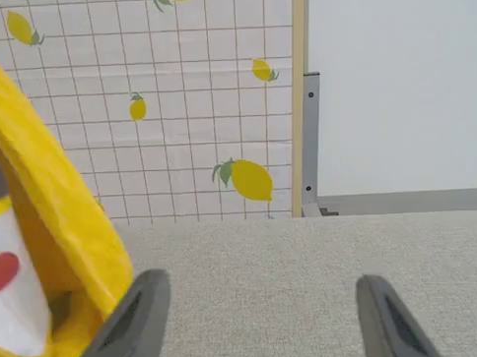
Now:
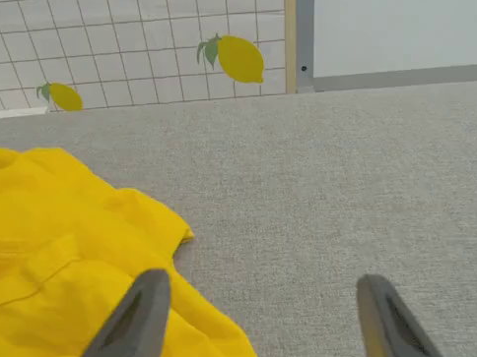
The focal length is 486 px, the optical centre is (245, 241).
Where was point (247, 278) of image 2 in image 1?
out of view
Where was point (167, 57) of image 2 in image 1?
[185, 176]
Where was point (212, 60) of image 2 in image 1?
[225, 180]
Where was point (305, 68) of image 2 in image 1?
[309, 188]
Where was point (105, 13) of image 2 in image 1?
[134, 137]
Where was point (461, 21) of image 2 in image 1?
[452, 151]
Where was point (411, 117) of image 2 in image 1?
[403, 243]
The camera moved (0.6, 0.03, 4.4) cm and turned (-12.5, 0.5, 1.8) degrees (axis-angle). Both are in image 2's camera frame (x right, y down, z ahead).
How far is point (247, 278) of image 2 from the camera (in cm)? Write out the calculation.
Same point in image 1: out of view, so can't triangulate
Estimated depth ≈ 24.3 cm
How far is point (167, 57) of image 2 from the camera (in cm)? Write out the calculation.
Same point in image 1: (185, 176)
Lens distortion: small
With the camera's turn undone = (185, 176) rotated by (12.5, -0.5, -1.8) degrees = (173, 65)
Disparity in y = 65 - 57 = 8 px, too small to triangulate
Estimated depth ≈ 87.9 cm
